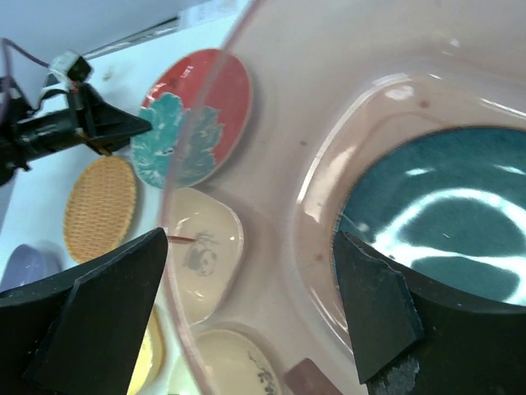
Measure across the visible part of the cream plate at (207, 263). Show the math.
Real size ≈ 14.9 cm
Edges: (203, 319), (209, 197)
Apparent size = √((209 - 203)² + (319 - 197)²) = 122 px
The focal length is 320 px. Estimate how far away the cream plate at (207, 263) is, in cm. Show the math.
Distance from the camera = focal length × real size / apparent size = 320 × 14.9 / 122 = 39.1 cm
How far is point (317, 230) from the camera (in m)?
0.340
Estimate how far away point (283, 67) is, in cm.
41.5
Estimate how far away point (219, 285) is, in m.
0.384
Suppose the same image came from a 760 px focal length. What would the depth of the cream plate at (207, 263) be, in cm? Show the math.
Distance from the camera = focal length × real size / apparent size = 760 × 14.9 / 122 = 92.8 cm
